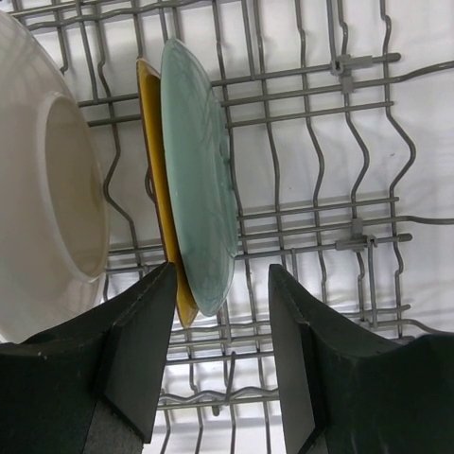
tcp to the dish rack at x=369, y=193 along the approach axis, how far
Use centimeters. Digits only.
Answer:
11.9
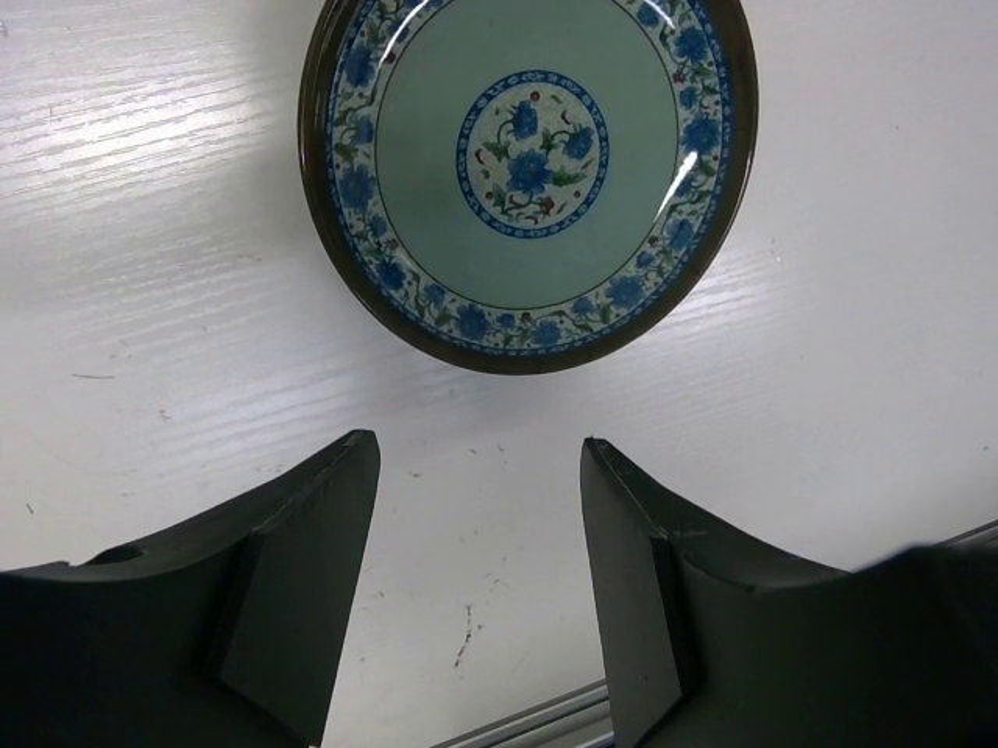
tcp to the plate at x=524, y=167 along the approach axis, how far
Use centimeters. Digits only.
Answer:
10.3
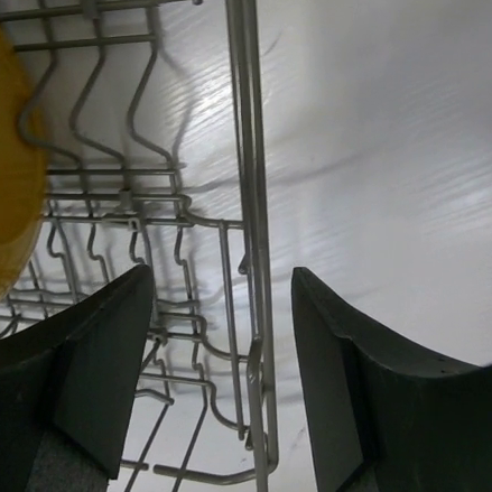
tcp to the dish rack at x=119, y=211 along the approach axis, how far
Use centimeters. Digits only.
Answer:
9.4
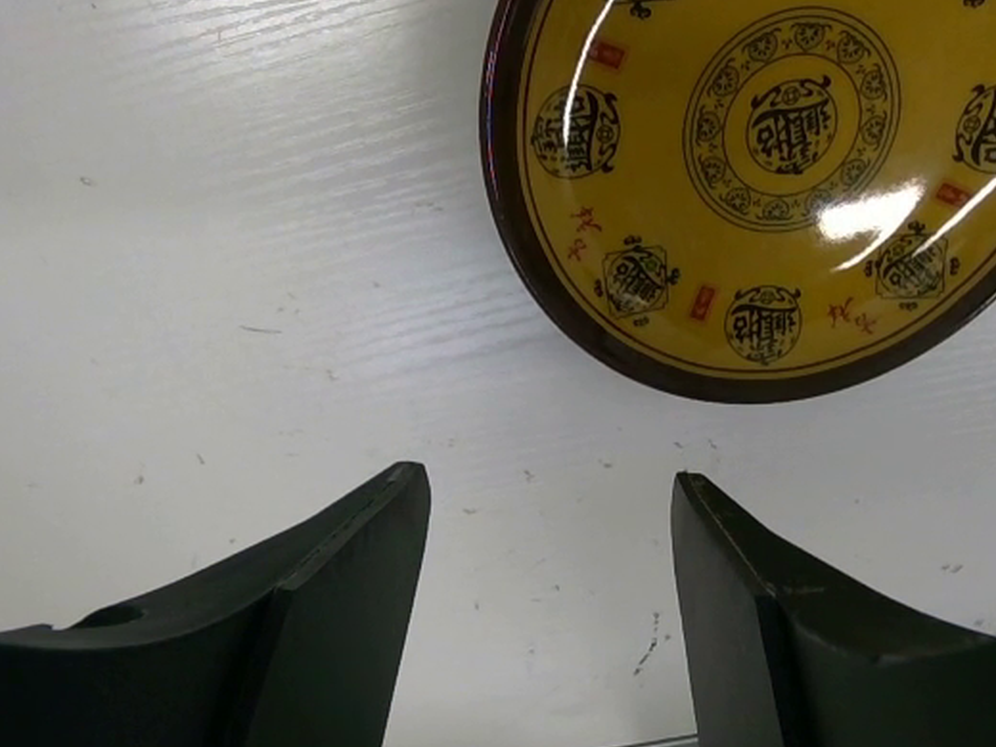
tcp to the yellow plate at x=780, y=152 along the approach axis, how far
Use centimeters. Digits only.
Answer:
8.7
